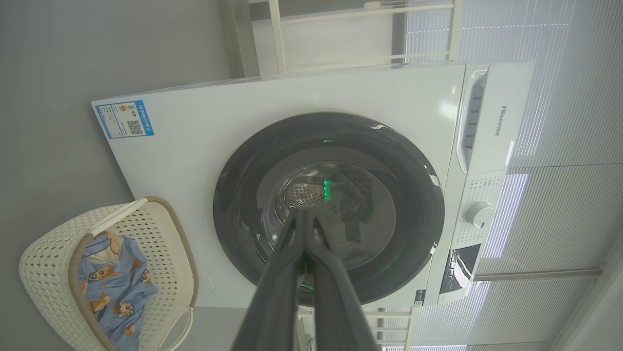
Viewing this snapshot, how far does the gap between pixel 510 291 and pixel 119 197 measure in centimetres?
213.2

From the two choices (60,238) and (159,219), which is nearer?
(60,238)

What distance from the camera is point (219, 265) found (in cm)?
60.1

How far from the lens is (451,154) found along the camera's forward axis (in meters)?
0.428

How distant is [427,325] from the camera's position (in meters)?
1.725

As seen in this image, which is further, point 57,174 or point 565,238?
point 565,238

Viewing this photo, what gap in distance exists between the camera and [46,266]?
1.033 feet

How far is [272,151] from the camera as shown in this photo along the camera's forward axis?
1.410ft

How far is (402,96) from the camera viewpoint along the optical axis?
0.390m

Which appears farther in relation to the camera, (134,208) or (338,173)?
(338,173)

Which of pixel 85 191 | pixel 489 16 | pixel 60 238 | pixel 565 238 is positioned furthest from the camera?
pixel 565 238

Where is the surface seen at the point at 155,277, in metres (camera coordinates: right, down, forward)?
(-0.351, 0.247, 0.536)

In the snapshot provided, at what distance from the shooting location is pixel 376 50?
1.091 meters

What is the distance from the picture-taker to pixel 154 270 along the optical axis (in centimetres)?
53.4

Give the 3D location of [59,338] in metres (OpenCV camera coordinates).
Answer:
(-0.408, 0.275, 0.359)

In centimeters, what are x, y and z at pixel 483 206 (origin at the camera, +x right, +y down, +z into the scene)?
(33.7, 7.4, 46.5)

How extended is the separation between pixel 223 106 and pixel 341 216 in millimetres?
335

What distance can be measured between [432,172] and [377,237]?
0.641ft

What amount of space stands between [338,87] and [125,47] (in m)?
0.523

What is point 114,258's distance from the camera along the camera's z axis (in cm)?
41.1

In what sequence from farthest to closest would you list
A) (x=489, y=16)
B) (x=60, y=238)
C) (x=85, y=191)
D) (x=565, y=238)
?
(x=565, y=238)
(x=489, y=16)
(x=85, y=191)
(x=60, y=238)

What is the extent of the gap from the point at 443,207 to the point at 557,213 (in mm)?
1423

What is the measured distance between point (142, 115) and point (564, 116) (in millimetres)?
1680
